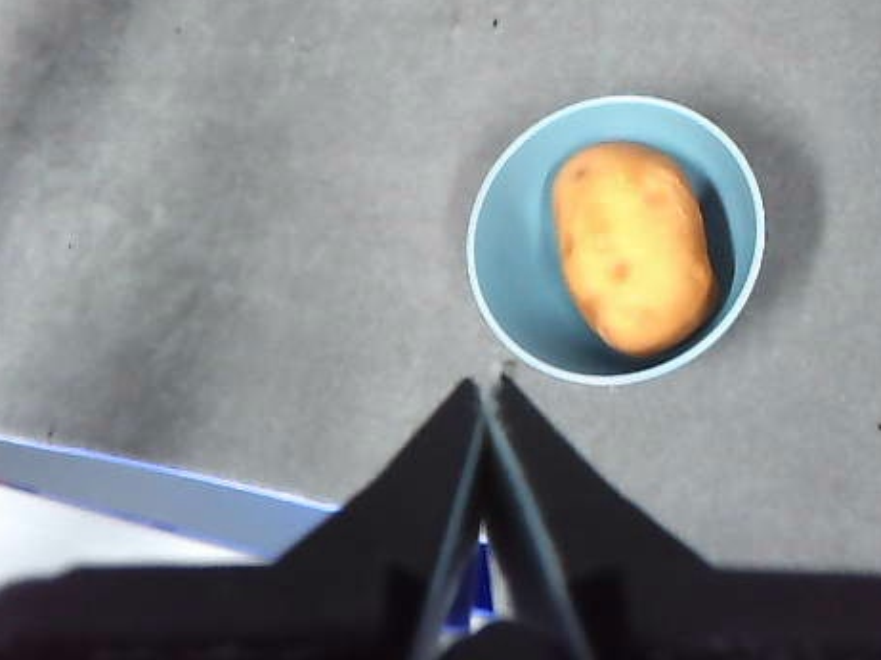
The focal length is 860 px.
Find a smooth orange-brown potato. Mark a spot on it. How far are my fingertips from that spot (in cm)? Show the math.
Where the fingertips would meet: pixel (492, 396), depth ≈ 13.4 cm
Smooth orange-brown potato: pixel (633, 247), depth ≈ 33.6 cm
Ahead = object depth - fingertip depth = 33.6 - 13.4 = 20.2 cm
Right of the fingertips ≈ 5.5 cm
Down from the fingertips ≈ -1.9 cm
Distance = sqrt(ahead^2 + right^2 + down^2) = sqrt(20.2^2 + 5.5^2 + (-1.9)^2) = 21.0 cm
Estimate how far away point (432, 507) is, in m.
0.089
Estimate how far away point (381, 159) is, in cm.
46.2
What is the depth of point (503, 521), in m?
0.104
